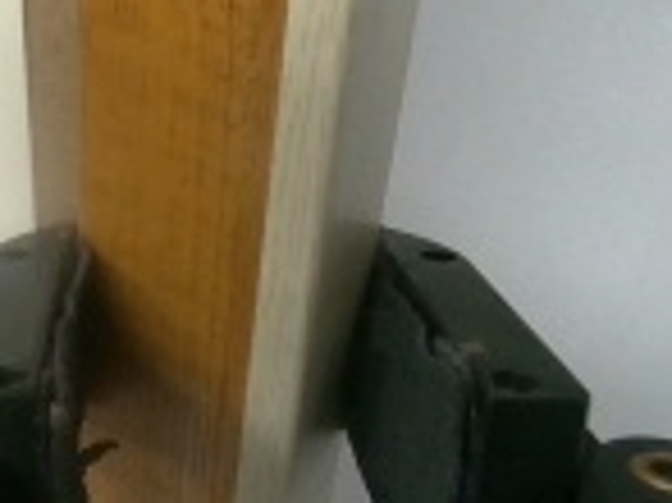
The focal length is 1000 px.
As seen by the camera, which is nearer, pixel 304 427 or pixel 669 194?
pixel 304 427

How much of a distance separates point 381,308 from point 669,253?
0.100m

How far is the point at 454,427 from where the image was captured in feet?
0.259

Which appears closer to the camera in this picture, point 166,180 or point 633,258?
point 166,180

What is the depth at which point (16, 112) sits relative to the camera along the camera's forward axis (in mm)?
91

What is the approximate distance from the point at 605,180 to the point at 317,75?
0.403ft

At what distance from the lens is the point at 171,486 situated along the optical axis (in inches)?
3.72

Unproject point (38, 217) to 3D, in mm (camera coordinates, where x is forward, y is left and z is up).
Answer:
(94, 29, 3)

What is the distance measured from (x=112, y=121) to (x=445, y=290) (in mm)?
33

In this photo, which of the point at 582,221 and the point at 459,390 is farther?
the point at 582,221

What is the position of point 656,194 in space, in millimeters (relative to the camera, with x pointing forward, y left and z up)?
(189, -54, 10)

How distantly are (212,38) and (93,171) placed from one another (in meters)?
0.018

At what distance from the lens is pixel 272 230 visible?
83 mm

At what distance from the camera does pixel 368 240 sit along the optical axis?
0.096 metres

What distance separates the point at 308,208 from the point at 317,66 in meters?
0.011

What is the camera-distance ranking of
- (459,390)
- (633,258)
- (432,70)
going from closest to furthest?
(459,390)
(633,258)
(432,70)

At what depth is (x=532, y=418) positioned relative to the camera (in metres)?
0.077

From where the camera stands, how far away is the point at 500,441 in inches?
3.02

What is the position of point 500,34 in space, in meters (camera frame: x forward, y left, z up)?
(0.214, -0.032, 0.044)

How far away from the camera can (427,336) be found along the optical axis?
85 mm

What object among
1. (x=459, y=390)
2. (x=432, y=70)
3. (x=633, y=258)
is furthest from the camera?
(x=432, y=70)

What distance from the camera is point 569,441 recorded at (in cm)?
7.8
